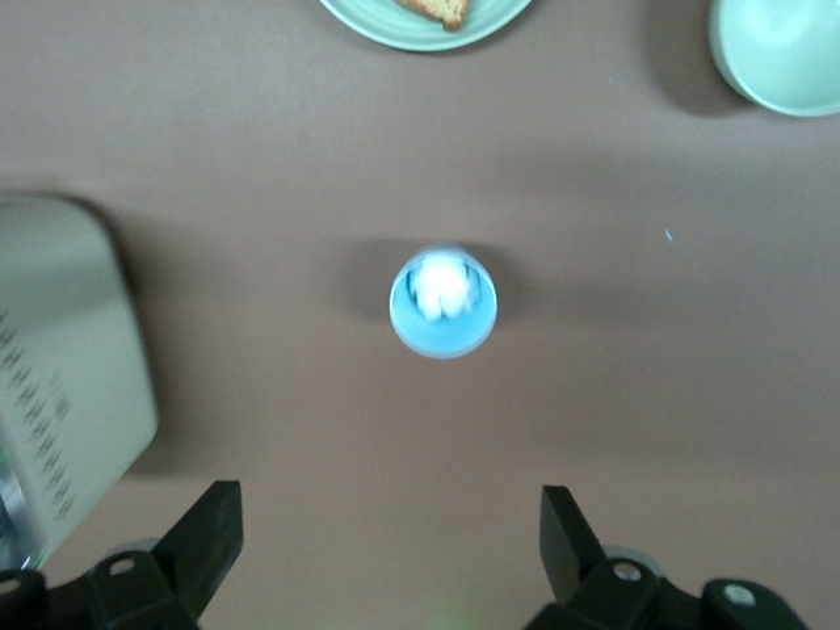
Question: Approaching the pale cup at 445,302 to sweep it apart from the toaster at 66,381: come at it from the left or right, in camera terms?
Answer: left

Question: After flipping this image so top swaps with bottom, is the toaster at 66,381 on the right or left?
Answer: left

